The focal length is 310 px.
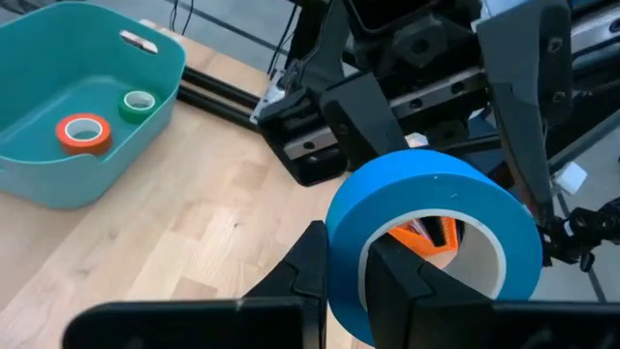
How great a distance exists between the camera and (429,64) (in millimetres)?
151

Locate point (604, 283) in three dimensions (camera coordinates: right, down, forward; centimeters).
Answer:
(178.4, 64.7, 190.2)

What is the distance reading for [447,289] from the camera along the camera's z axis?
6.2cm

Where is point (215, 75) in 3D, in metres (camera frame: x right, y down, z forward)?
(-0.199, -0.210, 0.641)

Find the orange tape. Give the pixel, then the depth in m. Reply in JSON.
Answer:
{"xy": [83, 131], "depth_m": 0.441}

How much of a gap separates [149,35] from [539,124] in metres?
0.55

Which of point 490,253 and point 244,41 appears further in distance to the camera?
point 244,41

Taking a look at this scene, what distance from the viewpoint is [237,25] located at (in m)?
2.37

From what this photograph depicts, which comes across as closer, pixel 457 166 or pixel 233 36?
pixel 457 166

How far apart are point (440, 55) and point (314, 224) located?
4.14 inches

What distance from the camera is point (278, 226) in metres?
0.48

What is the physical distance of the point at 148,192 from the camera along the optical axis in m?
0.44

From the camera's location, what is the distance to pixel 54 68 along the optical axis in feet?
1.51

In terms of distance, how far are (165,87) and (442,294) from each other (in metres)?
0.56

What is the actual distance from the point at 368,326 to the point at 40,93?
1.871ft

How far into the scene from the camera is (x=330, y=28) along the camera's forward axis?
0.45m

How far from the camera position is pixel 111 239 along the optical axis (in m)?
0.39

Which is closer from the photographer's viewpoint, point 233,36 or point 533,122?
point 533,122
